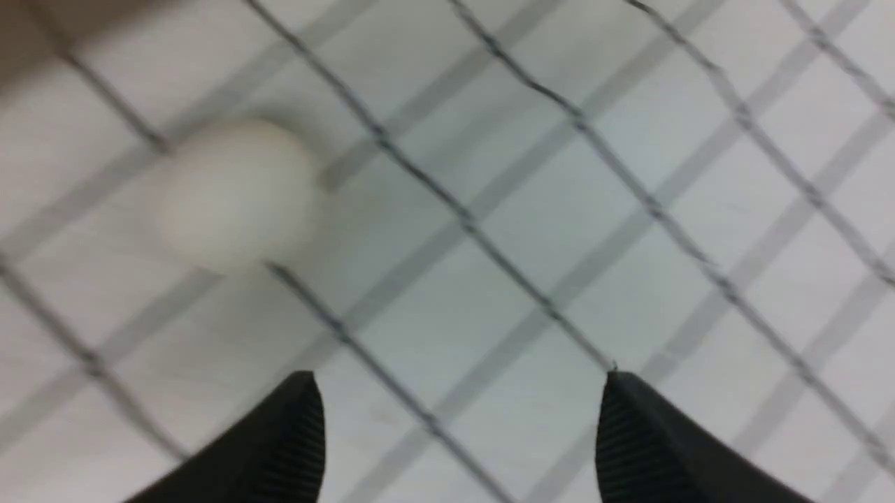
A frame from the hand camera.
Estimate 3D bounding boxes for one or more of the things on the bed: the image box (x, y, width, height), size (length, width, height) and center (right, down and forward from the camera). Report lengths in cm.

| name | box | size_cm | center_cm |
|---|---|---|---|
| white ball | [157, 119, 166, 154] | [4.2, 3.4, 3.3] | [-5.0, -1.3, 16.3] |

